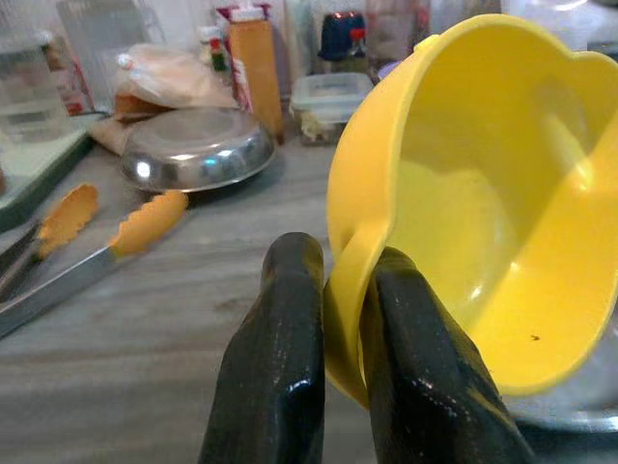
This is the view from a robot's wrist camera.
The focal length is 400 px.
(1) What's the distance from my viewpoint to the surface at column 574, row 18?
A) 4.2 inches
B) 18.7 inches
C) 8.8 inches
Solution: B) 18.7 inches
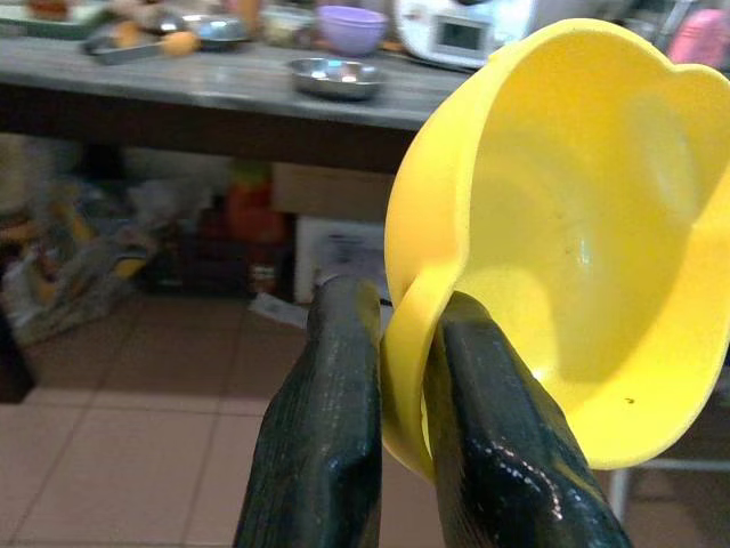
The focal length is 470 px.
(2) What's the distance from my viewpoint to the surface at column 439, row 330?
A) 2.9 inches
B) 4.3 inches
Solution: A) 2.9 inches
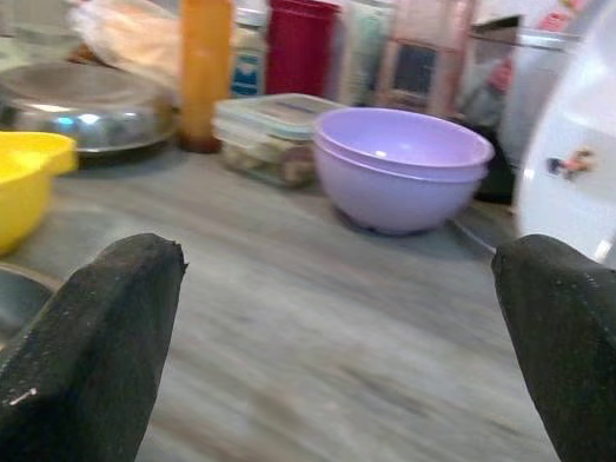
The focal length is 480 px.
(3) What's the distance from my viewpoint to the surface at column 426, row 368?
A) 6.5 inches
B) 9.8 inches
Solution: B) 9.8 inches
